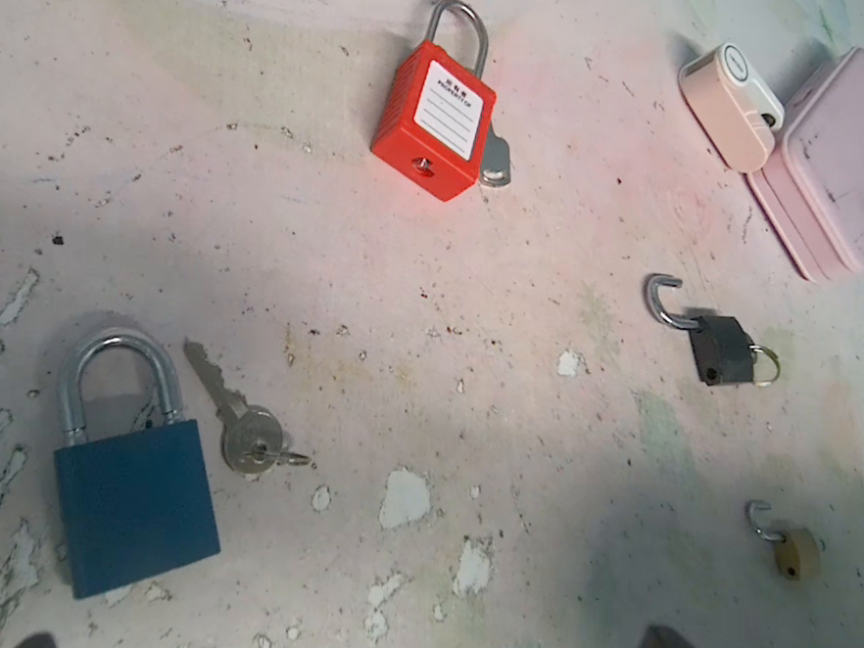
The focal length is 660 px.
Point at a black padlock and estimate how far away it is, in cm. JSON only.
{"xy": [722, 346], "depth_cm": 32.1}
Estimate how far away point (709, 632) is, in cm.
28.3
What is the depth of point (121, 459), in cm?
17.2
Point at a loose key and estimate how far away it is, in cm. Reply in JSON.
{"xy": [237, 427], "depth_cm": 20.2}
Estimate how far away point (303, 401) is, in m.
0.216
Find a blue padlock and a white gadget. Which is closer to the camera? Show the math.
Blue padlock: pixel (136, 512), depth ~ 17.0 cm
White gadget: pixel (732, 106), depth ~ 37.3 cm
Compare the depths: 17.0 < 37.3
Answer: blue padlock
